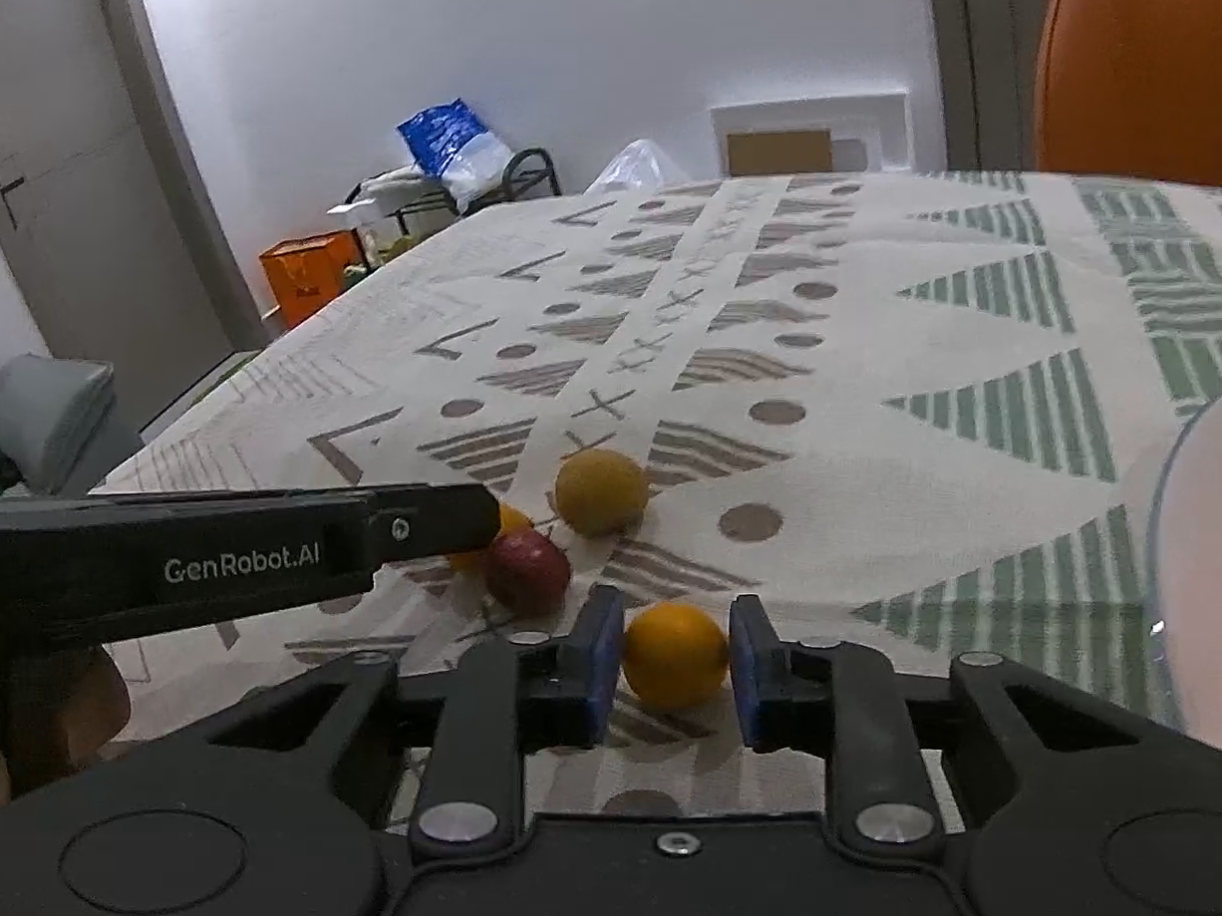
width of the dull green-yellow fruit @ (604, 488) in scene: 28mm
est. distance the red fruit @ (526, 570) to the orange citrus @ (676, 651): 78mm
farther of the dull green-yellow fruit @ (604, 488) and the orange citrus @ (676, 651): the dull green-yellow fruit
